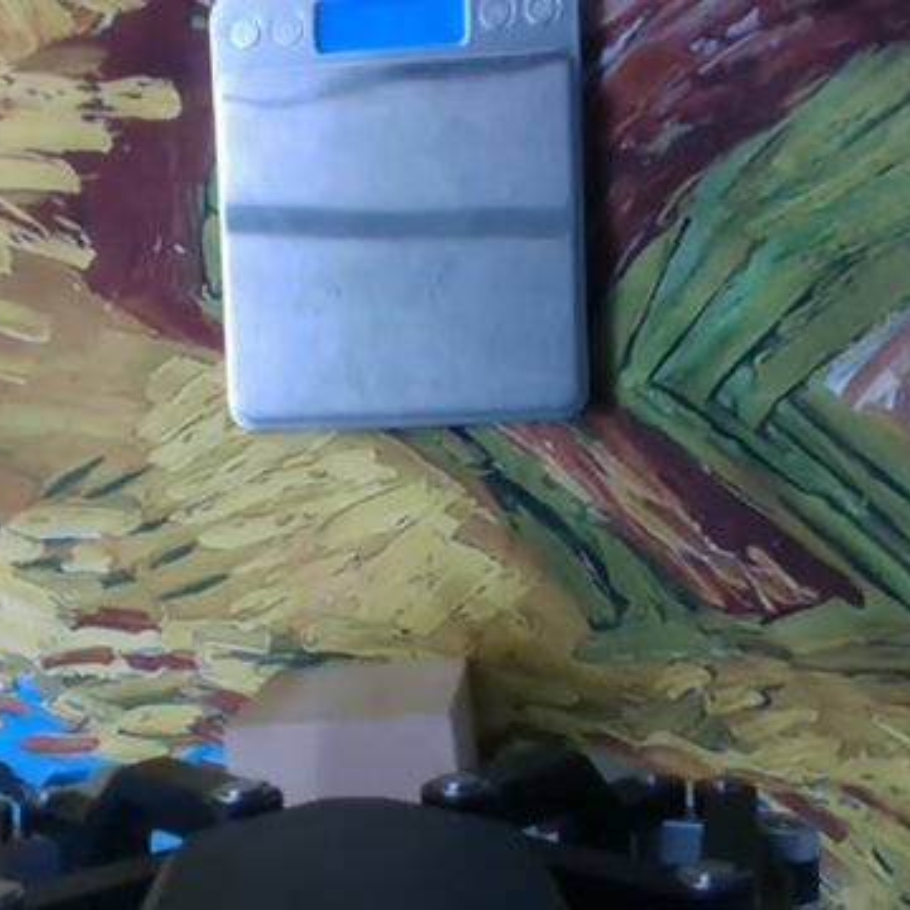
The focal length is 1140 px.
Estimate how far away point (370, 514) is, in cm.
33.0
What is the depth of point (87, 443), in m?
0.340
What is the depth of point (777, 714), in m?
0.315
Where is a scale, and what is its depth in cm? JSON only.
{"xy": [400, 102], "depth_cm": 31.1}
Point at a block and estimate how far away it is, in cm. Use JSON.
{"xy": [355, 729], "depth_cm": 27.6}
